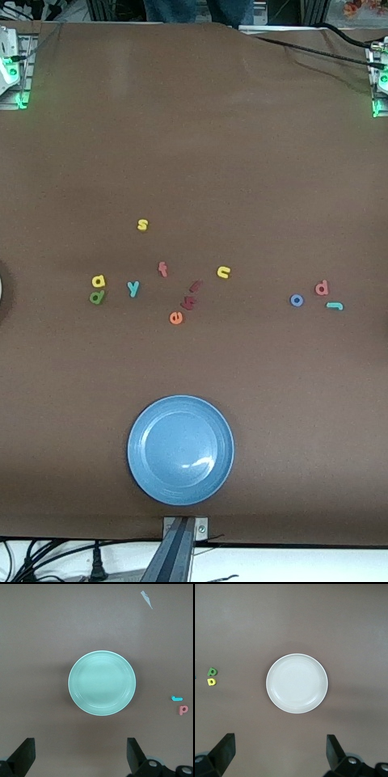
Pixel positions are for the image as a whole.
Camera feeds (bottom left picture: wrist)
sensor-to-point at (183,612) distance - 44 cm
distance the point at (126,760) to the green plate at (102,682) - 30 cm
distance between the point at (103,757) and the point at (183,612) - 52 cm
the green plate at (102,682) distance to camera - 48 cm
